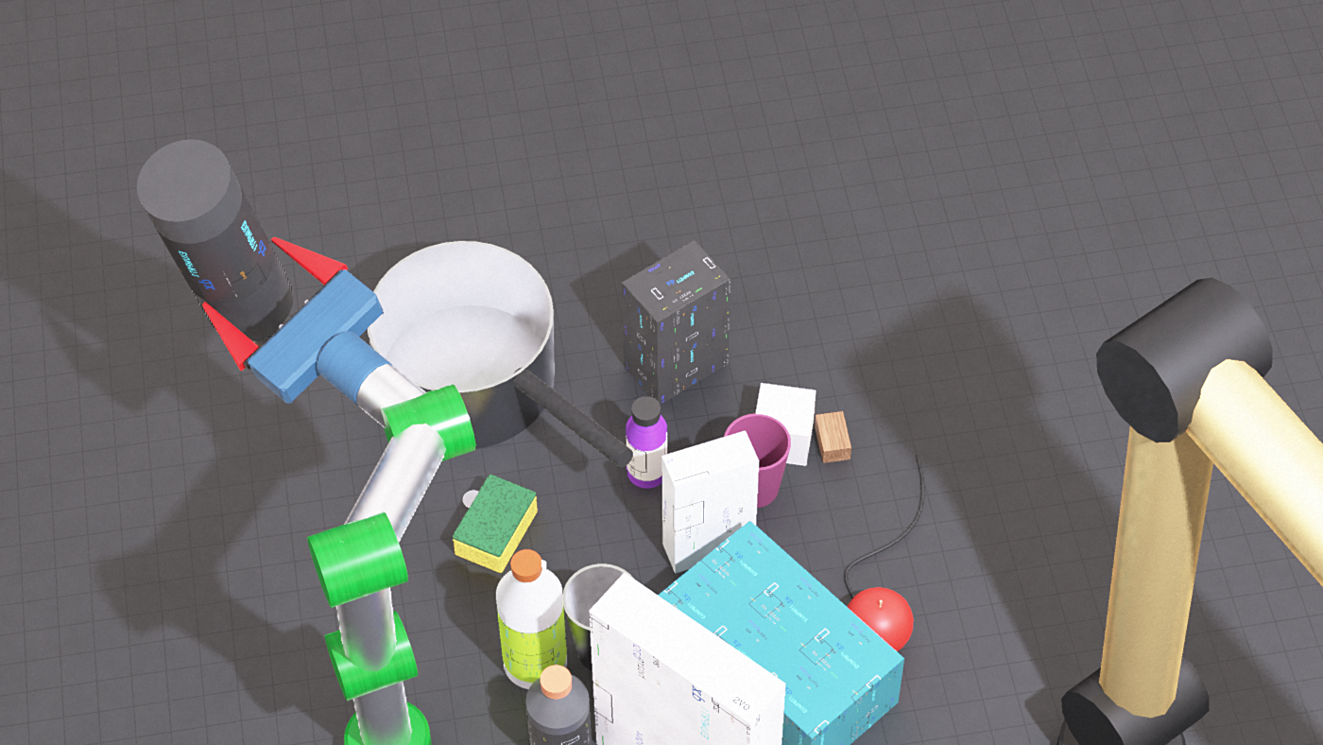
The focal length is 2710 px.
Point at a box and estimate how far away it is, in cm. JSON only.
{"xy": [674, 678], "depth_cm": 249.5}
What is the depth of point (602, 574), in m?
2.744
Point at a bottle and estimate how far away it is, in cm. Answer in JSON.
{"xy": [530, 619], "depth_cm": 266.2}
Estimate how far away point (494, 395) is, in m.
2.868
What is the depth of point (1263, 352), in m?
2.193
